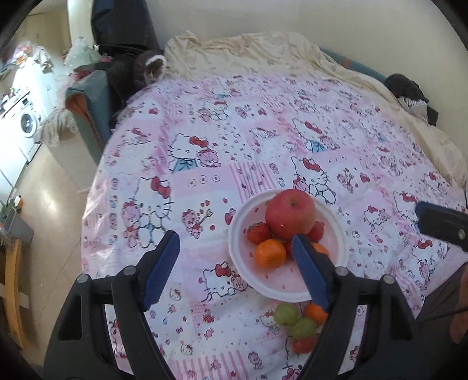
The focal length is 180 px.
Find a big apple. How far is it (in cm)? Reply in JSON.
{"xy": [291, 212], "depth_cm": 24.3}
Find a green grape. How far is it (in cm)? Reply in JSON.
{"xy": [285, 313], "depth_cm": 17.2}
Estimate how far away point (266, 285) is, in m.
0.218
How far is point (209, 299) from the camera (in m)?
0.205
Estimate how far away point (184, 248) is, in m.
0.251
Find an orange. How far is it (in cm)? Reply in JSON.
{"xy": [270, 252], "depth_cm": 23.0}
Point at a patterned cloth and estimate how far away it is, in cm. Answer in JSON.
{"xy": [190, 149], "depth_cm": 38.5}
